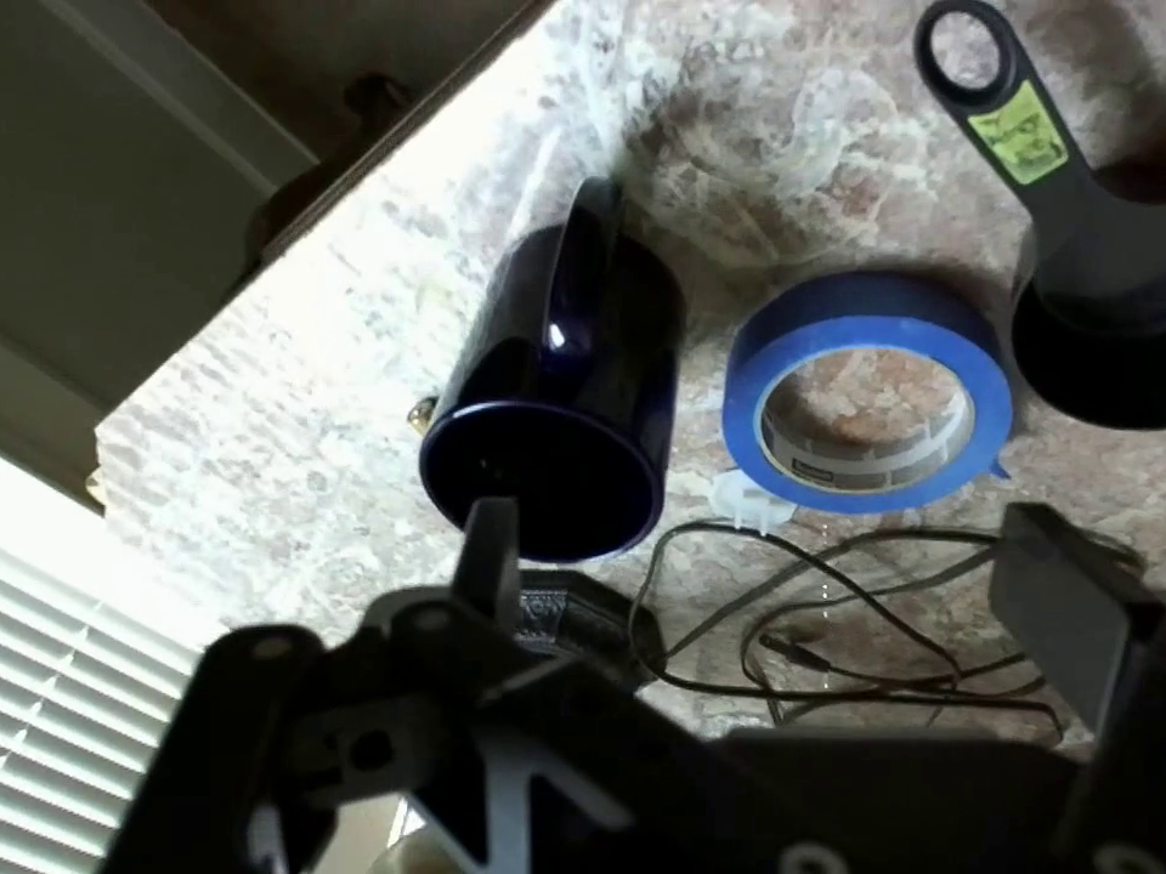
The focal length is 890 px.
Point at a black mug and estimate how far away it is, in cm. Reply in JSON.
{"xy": [576, 325], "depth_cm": 26.5}
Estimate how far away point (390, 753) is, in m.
0.115
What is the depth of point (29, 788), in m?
0.587
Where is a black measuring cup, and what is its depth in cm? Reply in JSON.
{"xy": [1165, 283], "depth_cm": 30.1}
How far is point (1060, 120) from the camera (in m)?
0.240
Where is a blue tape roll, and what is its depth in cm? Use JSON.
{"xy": [852, 311], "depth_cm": 31.2}
